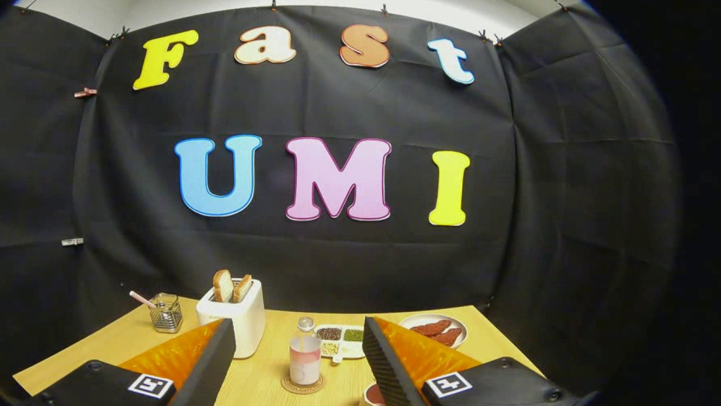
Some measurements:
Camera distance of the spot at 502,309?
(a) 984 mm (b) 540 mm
(a)
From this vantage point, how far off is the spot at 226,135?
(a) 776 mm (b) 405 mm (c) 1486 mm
(a)
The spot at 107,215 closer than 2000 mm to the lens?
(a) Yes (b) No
(a)
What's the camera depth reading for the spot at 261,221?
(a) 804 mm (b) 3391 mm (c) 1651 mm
(a)
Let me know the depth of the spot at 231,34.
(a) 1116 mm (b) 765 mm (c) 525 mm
(b)
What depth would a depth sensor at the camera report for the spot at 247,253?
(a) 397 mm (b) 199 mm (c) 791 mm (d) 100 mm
(c)
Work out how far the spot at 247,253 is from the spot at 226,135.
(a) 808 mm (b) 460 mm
(b)
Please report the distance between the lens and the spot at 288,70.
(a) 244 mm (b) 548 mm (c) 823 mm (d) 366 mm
(c)
